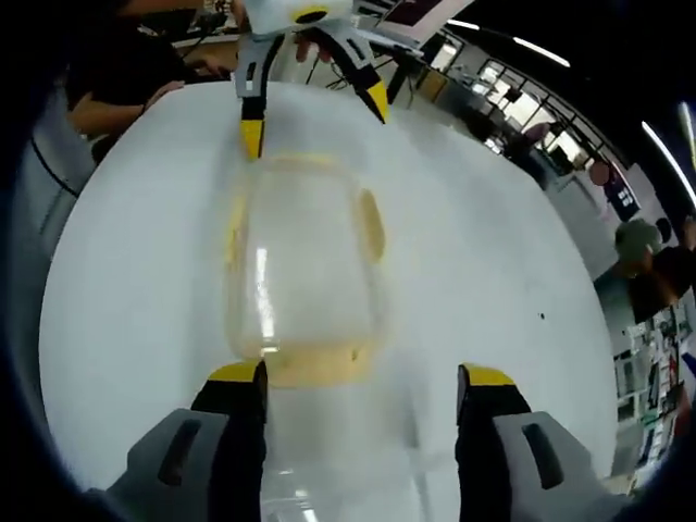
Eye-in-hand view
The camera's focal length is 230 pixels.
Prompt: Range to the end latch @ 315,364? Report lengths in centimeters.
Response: 13.4 cm

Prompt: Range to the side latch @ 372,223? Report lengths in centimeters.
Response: 21.2 cm

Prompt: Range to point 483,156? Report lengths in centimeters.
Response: 49.7 cm

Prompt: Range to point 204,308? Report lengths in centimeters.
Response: 12.5 cm

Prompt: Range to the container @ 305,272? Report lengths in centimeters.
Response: 16.3 cm

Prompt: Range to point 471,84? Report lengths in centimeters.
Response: 359.0 cm

